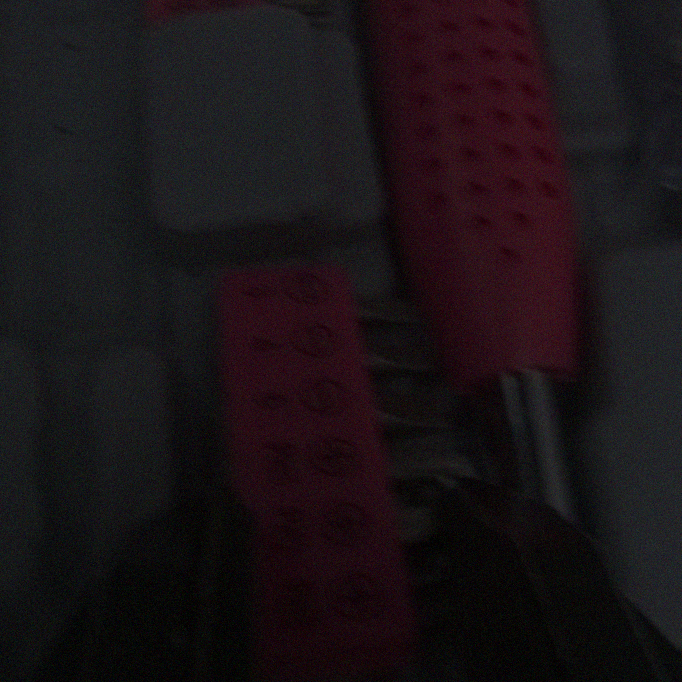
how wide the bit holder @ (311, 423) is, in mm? Approx. 17 mm
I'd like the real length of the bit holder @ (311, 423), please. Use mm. Approx. 48 mm
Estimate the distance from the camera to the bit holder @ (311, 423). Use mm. Approx. 104 mm
